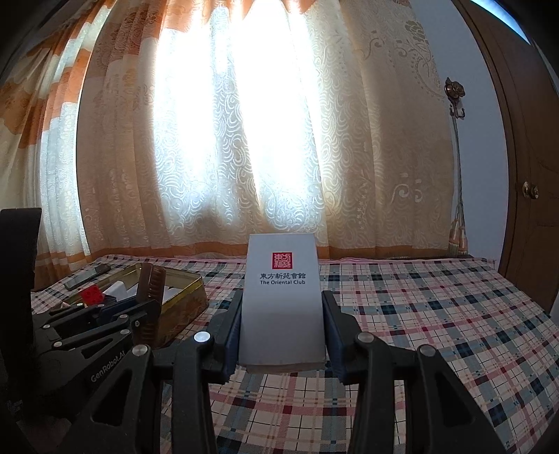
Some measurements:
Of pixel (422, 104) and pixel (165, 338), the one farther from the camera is pixel (422, 104).
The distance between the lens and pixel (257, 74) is 37.1 cm.
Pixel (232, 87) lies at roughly 37.6 cm from the camera.
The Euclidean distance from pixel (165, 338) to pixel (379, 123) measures 52.1 cm.
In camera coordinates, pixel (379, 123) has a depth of 36.0 cm.
